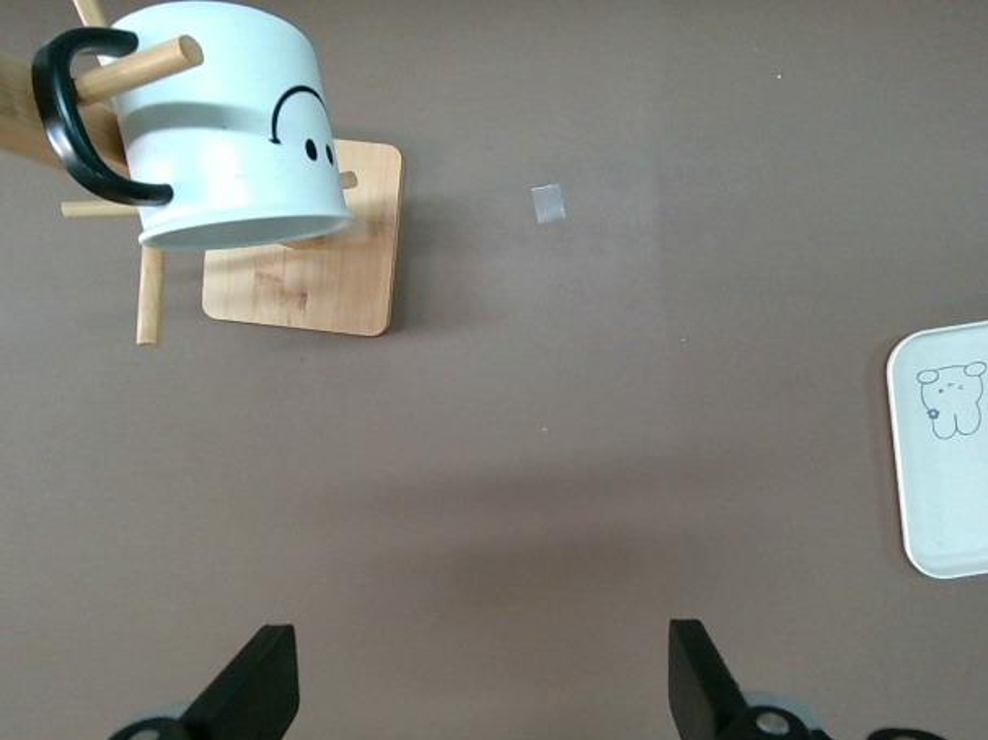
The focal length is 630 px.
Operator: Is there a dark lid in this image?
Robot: no
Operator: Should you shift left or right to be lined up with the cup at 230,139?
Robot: left
